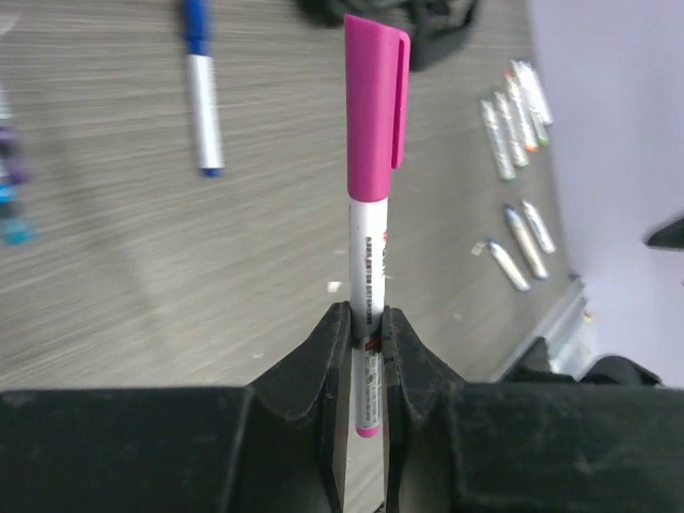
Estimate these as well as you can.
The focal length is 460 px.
Which lies at a shorter distance from the camera: the pink cap @ (375, 107) or pixel (295, 302)?
A: pixel (295, 302) B: the pink cap @ (375, 107)
B: the pink cap @ (375, 107)
I'd like the distance from the camera to the white-barrelled pen @ (369, 257).
A: 2.2 inches B: 3.3 inches C: 5.1 inches D: 7.8 inches
C: 5.1 inches
Who is nearer to the camera, pixel (417, 235) or pixel (295, 367)?
A: pixel (295, 367) B: pixel (417, 235)
A: pixel (295, 367)
Who is nearer to the camera, pixel (500, 276) or pixel (352, 171)?
A: pixel (352, 171) B: pixel (500, 276)
A: pixel (352, 171)
What is the distance between the white-barrelled pen @ (369, 257) and the pink cap @ (375, 107), measured point to point?
A: 1.2 inches B: 1.6 inches
B: 1.6 inches
